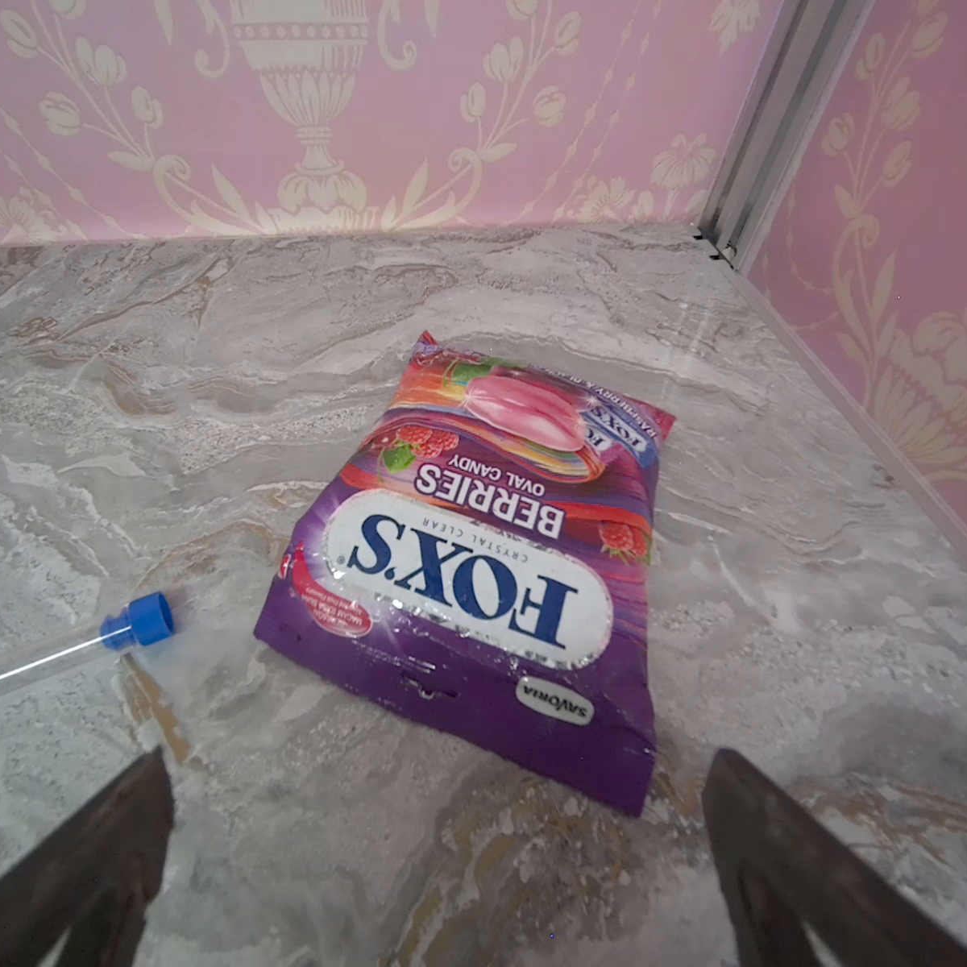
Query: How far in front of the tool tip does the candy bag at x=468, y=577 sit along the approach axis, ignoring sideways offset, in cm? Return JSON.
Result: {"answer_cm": 8.5}
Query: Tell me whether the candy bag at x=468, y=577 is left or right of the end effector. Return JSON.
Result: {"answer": "right"}
